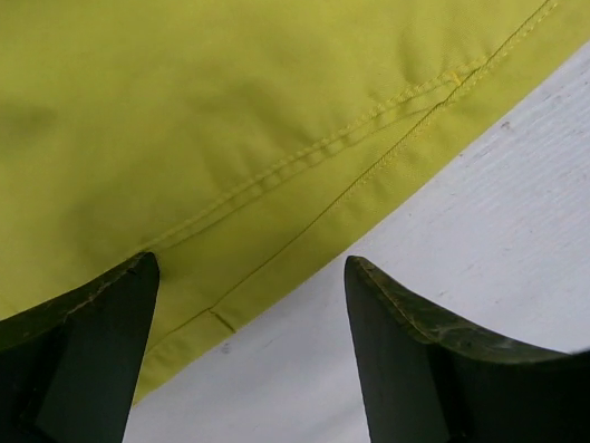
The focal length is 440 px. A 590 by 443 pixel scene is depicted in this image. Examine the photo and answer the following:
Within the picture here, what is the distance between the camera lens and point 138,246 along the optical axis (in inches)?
5.82

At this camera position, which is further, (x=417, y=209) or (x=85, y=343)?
(x=417, y=209)

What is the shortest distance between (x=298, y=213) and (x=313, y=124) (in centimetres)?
3.1

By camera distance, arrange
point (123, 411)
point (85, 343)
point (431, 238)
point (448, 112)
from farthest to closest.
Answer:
point (431, 238) > point (448, 112) > point (123, 411) > point (85, 343)

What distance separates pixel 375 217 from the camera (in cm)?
15.3

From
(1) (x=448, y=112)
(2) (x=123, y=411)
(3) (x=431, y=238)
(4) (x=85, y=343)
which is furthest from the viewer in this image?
(3) (x=431, y=238)

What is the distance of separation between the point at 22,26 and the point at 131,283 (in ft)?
0.250

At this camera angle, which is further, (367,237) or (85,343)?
(367,237)

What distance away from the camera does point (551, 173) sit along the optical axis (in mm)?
161

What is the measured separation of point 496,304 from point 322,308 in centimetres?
7.4

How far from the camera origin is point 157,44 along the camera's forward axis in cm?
11.9

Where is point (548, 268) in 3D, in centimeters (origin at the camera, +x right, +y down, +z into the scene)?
(10.2, 1.9, 18.3)

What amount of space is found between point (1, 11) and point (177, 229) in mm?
79

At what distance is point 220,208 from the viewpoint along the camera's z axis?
0.144 m

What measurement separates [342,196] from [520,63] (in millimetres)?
68

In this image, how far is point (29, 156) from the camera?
0.424 feet

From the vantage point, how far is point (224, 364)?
7.29 inches

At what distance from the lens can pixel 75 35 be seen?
11.5 cm

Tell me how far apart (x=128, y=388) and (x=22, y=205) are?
0.228 ft

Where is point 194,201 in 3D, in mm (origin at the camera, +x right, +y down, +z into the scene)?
(-33, -7, 142)

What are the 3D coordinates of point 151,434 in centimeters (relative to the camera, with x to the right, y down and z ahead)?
(-6.8, 10.1, 20.3)

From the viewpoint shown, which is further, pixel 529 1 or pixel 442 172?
pixel 442 172

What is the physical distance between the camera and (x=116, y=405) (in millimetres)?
108
